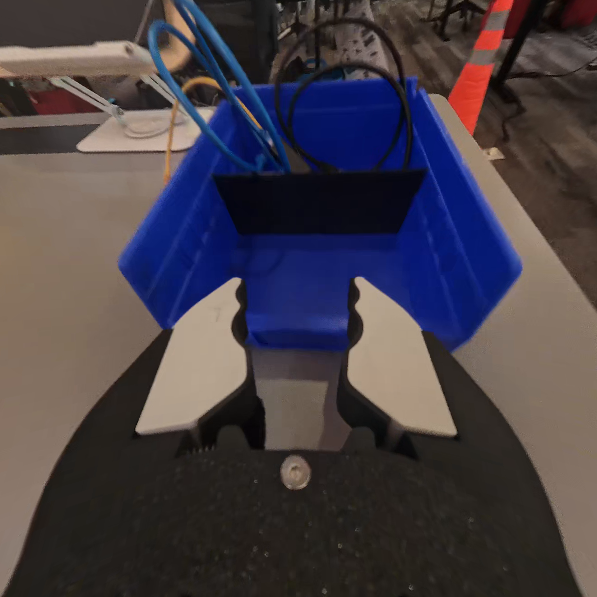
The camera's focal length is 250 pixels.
depth of the point at (316,64) -> Around 146.7 cm
Quick one: depth of the point at (34,11)? -> Around 30.6 cm
Which is the more distant of the point at (570,137) and the grey table at (64,258)? -> The point at (570,137)
the depth at the blue bin at (181,245)? -> Around 19.0 cm
How much extra distance from the camera does the point at (56,407) have compared with the point at (160,230)? -> Around 2.8 cm
